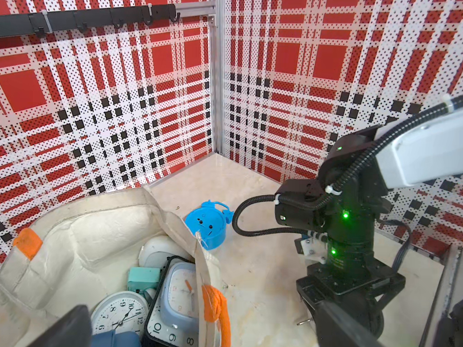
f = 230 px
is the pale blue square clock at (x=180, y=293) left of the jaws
Yes.
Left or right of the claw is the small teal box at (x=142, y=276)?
For the small teal box at (x=142, y=276), it's left.
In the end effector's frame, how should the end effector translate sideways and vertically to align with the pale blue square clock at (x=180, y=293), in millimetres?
It's 35 mm to the left and 221 mm down.
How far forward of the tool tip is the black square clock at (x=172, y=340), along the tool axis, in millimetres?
Roughly 151 mm.
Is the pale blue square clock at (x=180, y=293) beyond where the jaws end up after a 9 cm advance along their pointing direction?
Yes.
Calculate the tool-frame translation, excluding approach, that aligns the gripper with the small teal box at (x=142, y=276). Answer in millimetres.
Aligning the claw with the small teal box at (x=142, y=276) in gripper coordinates takes 116 mm to the left and 263 mm down.
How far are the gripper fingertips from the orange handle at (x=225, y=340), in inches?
My estimate: 9.1 in.
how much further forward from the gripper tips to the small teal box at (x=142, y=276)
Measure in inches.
That'd be 10.5 in.
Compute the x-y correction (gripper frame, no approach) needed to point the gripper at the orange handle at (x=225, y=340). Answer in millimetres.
To center the orange handle at (x=225, y=340) on the tool axis, the gripper moves 28 mm to the right and 200 mm down.
